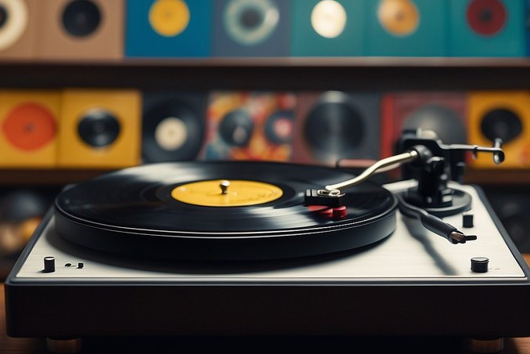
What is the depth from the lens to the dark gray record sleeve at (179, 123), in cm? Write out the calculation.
Edge pixels: (174, 93), (174, 161)
Actual size across the view ≈ 25.5 cm
Size in the image = 161 − 93 = 68 px
Focal length ≈ 740 px
Distance = focal length × actual size / size in the image = 740 × 25.5 / 68 = 277.5 cm
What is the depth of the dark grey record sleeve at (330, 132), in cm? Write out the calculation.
Edge pixels: (293, 127), (379, 127)
Actual size across the view ≈ 32.3 cm
Size in the image = 379 − 293 = 86 px
Distance = focal length × actual size / size in the image = 740 × 32.3 / 86 = 277.9 cm
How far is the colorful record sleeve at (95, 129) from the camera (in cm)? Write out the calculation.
Edge pixels: (59, 129), (141, 129)
Actual size across the view ≈ 30.8 cm
Size in the image = 141 − 59 = 82 px
Distance = focal length × actual size / size in the image = 740 × 30.8 / 82 = 278.0 cm
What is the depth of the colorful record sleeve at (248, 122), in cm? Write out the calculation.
Edge pixels: (206, 127), (294, 127)
Actual size across the view ≈ 32.9 cm
Size in the image = 294 − 206 = 88 px
Distance = focal length × actual size / size in the image = 740 × 32.9 / 88 = 276.7 cm
